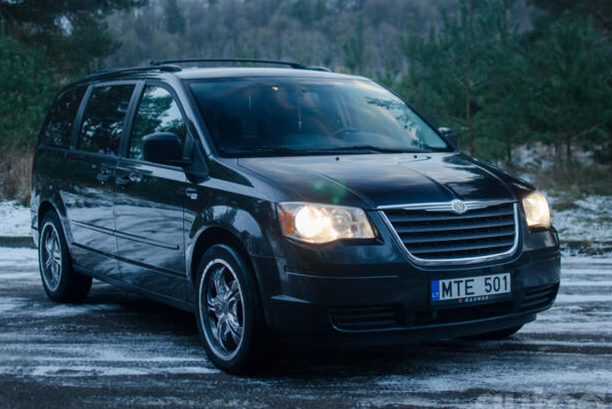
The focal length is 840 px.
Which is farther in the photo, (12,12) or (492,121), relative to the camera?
(12,12)

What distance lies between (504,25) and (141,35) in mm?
41896

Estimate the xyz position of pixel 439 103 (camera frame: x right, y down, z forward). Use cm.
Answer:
(318, -241, 2012)

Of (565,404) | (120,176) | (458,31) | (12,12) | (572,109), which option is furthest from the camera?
(12,12)

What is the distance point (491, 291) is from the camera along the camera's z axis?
466 cm

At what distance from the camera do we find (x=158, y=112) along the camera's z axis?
5.89 metres

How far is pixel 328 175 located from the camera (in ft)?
15.6

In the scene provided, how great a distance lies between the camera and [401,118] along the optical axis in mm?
6225

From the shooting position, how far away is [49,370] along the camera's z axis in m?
4.94

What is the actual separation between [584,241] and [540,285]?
5.74 meters

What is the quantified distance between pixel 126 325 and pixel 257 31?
73.9m

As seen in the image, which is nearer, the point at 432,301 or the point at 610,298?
the point at 432,301

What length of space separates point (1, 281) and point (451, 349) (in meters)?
4.80

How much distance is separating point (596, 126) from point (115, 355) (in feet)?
40.8

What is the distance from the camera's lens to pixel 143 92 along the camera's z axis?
618 cm

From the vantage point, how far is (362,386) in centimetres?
460

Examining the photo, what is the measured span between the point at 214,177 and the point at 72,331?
1.87 meters

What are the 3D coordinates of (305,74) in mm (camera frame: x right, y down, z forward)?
(-4, -979, 6334)

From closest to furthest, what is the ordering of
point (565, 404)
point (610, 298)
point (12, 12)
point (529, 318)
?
point (565, 404) < point (529, 318) < point (610, 298) < point (12, 12)

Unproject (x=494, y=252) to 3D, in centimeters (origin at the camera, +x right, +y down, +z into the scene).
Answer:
(105, 27, 471)

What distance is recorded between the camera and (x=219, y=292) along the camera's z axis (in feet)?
16.3

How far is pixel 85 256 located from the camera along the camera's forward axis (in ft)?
22.1

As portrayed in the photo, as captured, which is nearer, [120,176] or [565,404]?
[565,404]
